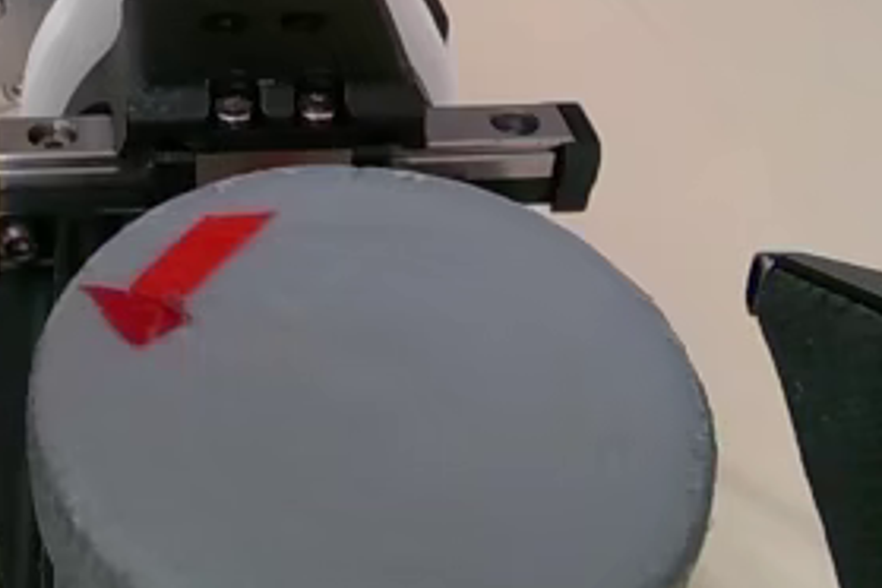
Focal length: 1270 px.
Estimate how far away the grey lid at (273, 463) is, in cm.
8.0
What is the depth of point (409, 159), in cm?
15.1
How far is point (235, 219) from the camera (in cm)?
9.4
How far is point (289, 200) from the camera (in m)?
0.096
